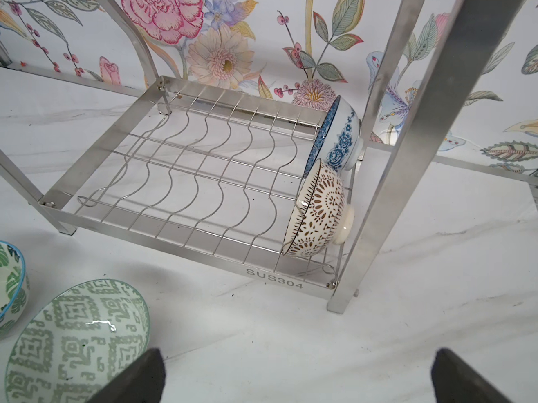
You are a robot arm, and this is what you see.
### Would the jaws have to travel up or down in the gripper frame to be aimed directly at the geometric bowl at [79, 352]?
In the end effector's frame, the vertical direction toward the geometric bowl at [79, 352] is down.

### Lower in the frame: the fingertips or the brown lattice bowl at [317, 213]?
In the frame, the fingertips appear lower than the brown lattice bowl at [317, 213].

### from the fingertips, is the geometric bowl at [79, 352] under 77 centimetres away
Yes

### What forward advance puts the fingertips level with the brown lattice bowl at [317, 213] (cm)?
It's 17.8 centimetres.

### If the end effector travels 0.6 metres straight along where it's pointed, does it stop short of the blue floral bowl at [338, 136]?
No

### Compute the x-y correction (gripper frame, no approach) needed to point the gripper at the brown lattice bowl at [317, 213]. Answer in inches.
The alignment correction needed for the brown lattice bowl at [317, 213] in the gripper's frame is 1.0 inches to the right and 1.5 inches down.

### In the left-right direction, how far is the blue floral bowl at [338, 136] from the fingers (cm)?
5.7 centimetres to the right to line up with the blue floral bowl at [338, 136].

